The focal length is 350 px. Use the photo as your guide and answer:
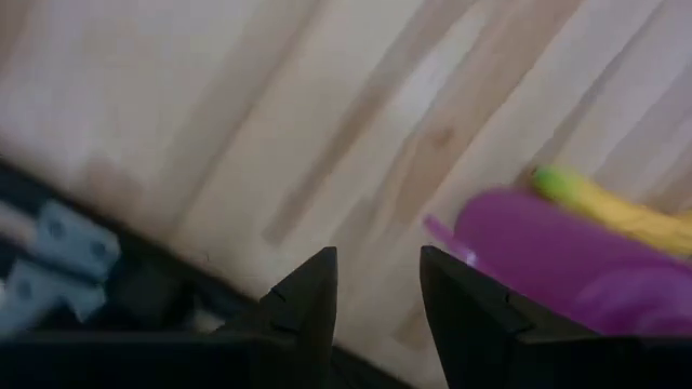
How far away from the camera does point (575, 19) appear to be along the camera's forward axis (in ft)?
0.77

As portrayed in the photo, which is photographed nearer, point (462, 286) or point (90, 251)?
point (462, 286)

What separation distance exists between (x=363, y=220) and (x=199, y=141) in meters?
0.13

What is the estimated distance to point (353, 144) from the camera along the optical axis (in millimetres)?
247

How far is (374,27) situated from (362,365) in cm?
26.0

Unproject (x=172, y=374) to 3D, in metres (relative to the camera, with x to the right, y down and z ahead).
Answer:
(-0.018, 0.018, 0.036)

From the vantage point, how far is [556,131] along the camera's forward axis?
0.829 feet

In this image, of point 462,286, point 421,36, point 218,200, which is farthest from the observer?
point 218,200

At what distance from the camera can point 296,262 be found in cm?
26.8

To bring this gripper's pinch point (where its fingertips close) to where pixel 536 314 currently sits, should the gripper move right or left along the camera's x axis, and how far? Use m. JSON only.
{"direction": "right", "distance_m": 0.025}

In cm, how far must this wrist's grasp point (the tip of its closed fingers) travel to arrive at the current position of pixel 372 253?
16.2

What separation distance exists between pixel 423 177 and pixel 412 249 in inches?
2.22

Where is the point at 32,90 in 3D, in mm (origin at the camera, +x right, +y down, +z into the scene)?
(-207, -70, 227)

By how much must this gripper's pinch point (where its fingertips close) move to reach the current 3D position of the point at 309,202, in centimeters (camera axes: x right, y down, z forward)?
(-3.9, -1.5, 14.7)

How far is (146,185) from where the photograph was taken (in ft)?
0.81

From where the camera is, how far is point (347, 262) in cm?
27.1

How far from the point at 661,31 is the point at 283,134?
0.27 meters

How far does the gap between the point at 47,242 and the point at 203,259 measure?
9.8cm

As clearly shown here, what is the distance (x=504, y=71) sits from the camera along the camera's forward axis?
9.45 inches

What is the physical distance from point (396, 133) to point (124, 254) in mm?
204

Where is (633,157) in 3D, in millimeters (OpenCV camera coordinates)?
(214, -30, 261)

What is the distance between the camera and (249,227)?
259 mm

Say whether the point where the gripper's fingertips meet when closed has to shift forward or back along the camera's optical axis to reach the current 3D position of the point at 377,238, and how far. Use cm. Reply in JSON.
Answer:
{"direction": "forward", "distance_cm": 15.7}

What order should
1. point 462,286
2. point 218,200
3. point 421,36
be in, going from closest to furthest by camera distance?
point 462,286, point 421,36, point 218,200

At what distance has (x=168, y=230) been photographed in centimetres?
25.6

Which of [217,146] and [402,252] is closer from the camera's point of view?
[217,146]
